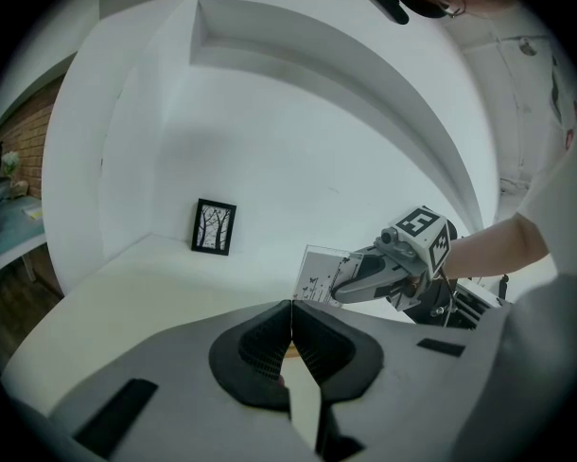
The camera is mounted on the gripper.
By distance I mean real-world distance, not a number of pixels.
The segment joining the spot at [366, 183] and the spot at [315, 198] has a length of 9 inches.
In this image, the depth of the spot at [315, 198] is roughly 18 inches.
From the camera's viewpoint, the closer of the spot at [222, 135] and the spot at [418, 192] is the spot at [222, 135].
The distance from the camera to the spot at [400, 179] is 20 inches.
Of the spot at [366, 183] and the spot at [384, 288], the camera is farther from the spot at [366, 183].
